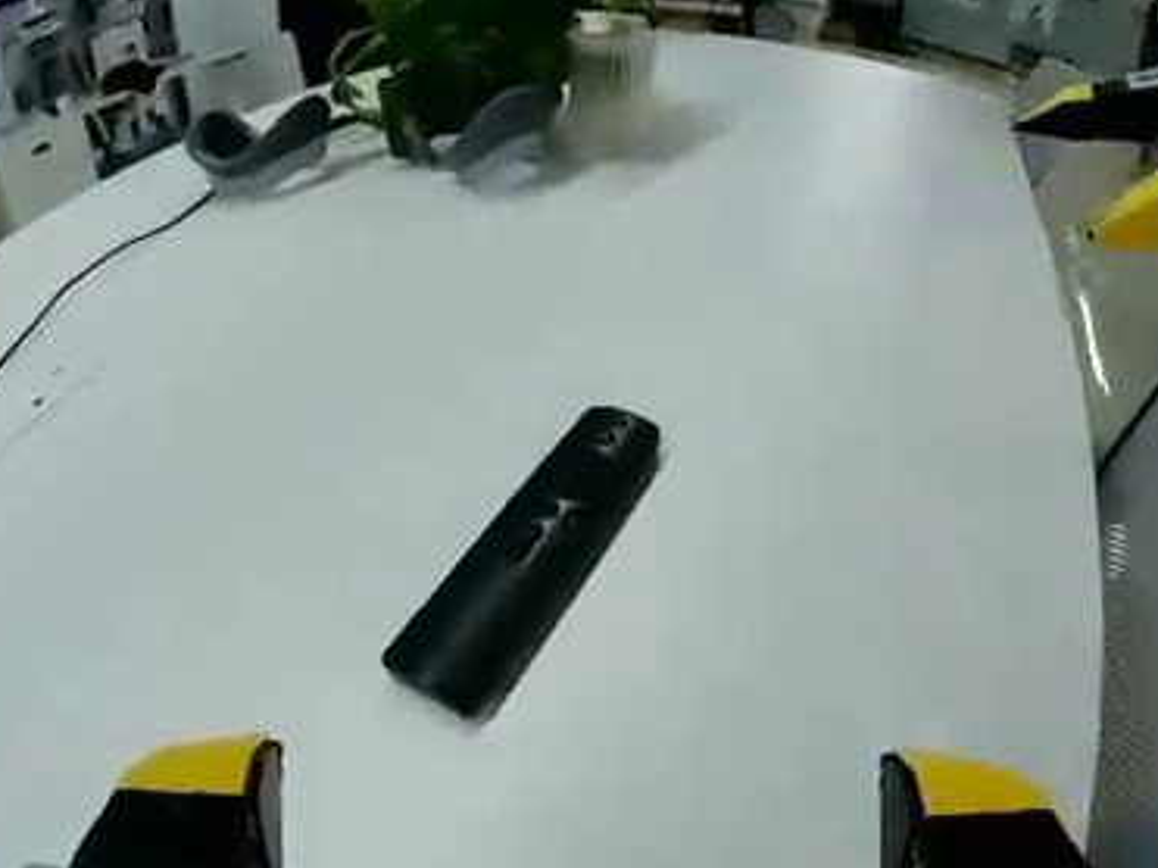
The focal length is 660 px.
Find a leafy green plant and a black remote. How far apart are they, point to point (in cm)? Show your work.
Leafy green plant: pixel (475, 4), depth: about 50.7 cm
Black remote: pixel (469, 644), depth: about 20.6 cm
Offset across the image: about 45.9 cm
Depth offset = 50.7 - 20.6 = 30.1 cm
Total distance = sqrt(offset across the image^2 + depth offset^2) = sqrt(45.9^2 + 30.1^2) = 54.9 cm
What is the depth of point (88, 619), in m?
0.215
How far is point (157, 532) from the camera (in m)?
0.254
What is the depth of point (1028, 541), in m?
0.244
